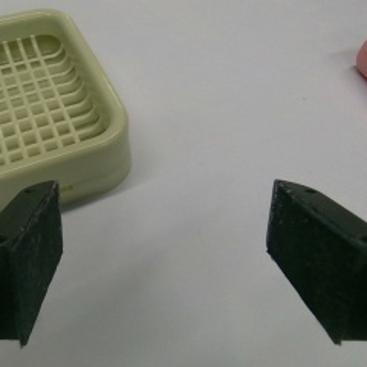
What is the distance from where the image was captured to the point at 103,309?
0.134 meters

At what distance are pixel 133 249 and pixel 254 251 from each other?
0.056m

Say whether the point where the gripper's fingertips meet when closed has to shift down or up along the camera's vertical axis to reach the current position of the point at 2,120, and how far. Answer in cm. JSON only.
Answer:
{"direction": "up", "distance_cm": 4.2}

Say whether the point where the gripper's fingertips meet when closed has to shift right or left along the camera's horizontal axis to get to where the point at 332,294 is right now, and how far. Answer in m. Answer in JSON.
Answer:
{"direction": "right", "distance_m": 0.042}

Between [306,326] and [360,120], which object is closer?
[306,326]

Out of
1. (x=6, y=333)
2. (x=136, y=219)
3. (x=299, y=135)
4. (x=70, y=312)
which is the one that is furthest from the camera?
(x=299, y=135)

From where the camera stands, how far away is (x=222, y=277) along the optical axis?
0.151m

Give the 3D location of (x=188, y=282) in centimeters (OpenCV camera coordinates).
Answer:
(0.2, 4.3, 14.7)

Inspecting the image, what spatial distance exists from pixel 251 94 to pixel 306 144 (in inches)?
1.90

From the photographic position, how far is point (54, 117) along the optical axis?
0.559 feet

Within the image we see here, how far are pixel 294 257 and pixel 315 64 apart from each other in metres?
0.197

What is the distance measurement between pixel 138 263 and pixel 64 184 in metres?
0.049

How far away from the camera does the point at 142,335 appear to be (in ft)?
0.431

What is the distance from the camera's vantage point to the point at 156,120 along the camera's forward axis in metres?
0.199

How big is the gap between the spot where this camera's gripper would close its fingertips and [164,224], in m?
0.049

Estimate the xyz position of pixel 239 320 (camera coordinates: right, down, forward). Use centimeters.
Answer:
(2.2, 5.6, 14.2)

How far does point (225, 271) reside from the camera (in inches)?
6.00

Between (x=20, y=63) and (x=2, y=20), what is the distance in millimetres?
28

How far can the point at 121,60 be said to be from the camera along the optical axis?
0.227m

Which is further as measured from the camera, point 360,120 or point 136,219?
point 360,120

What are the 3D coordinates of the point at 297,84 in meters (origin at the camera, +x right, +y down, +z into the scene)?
(0.074, -0.066, 0.235)

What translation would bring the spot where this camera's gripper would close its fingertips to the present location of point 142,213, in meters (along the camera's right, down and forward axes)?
(-0.011, 0.007, 0.049)

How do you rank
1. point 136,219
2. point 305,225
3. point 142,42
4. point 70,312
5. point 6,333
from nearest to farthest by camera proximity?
point 6,333 < point 305,225 < point 70,312 < point 136,219 < point 142,42

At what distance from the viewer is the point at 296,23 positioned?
0.278 metres

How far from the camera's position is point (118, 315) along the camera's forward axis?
0.134 metres

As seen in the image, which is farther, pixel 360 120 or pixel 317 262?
pixel 360 120

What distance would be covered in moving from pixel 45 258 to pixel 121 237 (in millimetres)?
72
